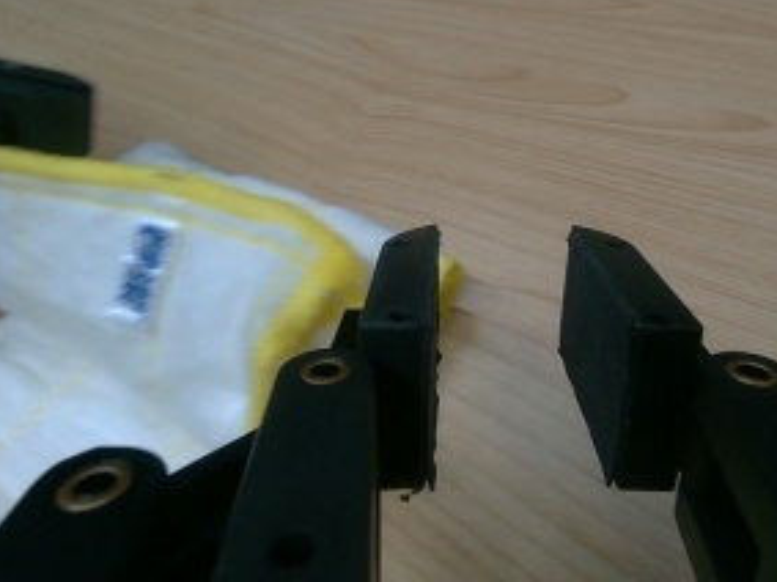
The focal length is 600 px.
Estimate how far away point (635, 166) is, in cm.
20.1
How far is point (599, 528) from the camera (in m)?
0.132
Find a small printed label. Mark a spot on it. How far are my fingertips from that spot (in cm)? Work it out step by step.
Where the fingertips would meet: at (491, 287), depth ~ 11.2 cm
Small printed label: at (144, 264), depth ~ 15.1 cm
Ahead = object depth - fingertip depth = 15.1 - 11.2 = 3.9 cm
Right of the fingertips ~ -8.5 cm
Down from the fingertips ~ -0.3 cm
Distance = sqrt(ahead**2 + right**2 + down**2) = sqrt(3.9**2 + (-8.5)**2 + (-0.3)**2) = 9.4 cm
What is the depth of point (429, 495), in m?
0.144
